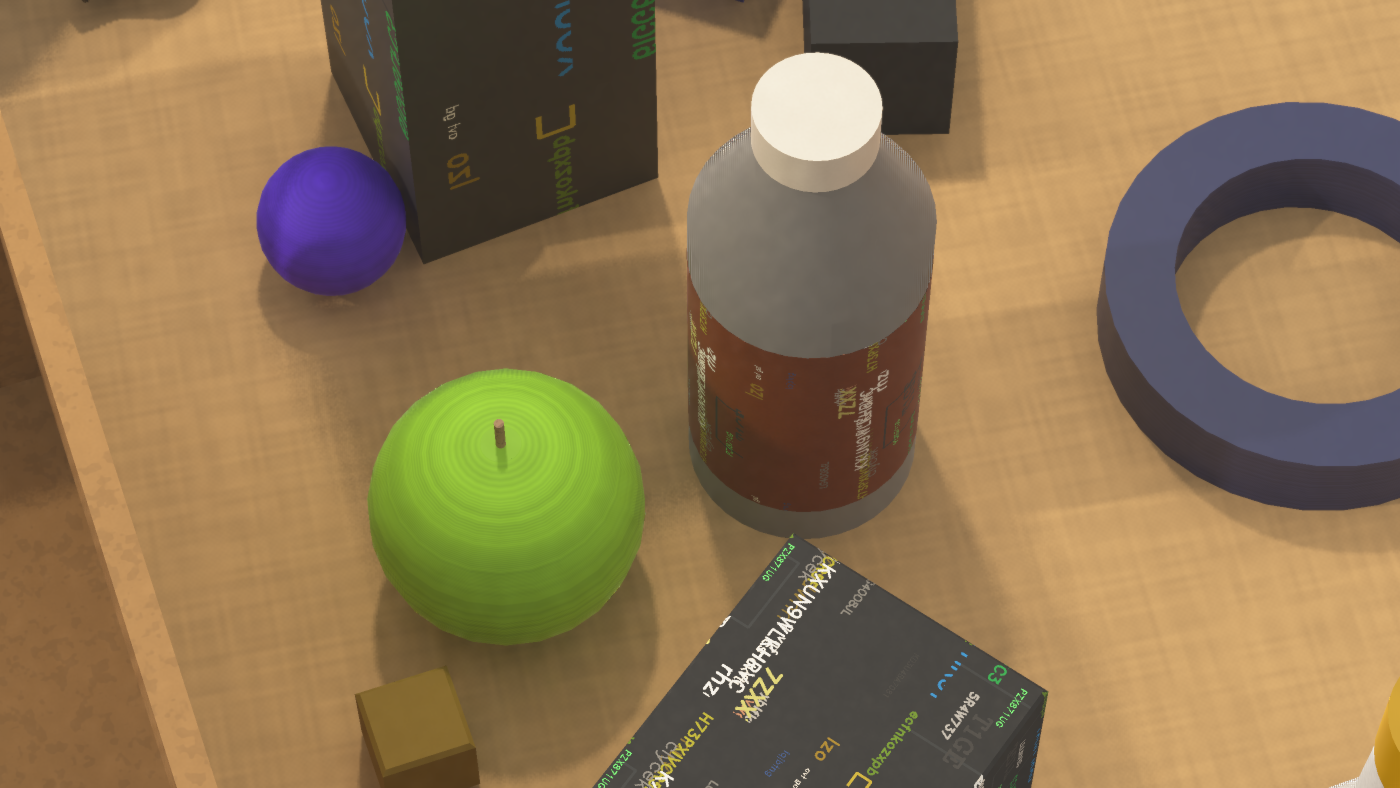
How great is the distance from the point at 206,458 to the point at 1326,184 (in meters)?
0.310

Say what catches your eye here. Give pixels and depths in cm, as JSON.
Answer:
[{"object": "ball", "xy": [331, 221], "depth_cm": 99.3}]

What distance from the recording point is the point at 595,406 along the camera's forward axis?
949 millimetres

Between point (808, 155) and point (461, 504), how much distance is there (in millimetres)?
131

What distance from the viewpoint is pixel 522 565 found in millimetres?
924

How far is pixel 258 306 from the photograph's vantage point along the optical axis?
102.3 centimetres

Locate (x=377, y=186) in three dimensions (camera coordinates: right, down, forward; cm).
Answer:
(-8.5, -5.5, 100.1)

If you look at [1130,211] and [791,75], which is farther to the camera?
[1130,211]

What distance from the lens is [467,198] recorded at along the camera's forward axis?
101.1 cm

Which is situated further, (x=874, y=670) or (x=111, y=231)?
(x=111, y=231)

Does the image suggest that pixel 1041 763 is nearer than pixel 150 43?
Yes

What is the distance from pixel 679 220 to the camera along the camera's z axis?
3.402ft

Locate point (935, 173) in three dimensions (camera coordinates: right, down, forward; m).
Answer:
(0.065, -0.061, 1.044)

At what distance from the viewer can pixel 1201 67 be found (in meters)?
1.062

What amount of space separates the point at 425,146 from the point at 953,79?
0.487ft

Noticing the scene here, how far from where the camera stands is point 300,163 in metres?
1.002

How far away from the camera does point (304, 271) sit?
1000 mm

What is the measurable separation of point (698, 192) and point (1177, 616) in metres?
0.176
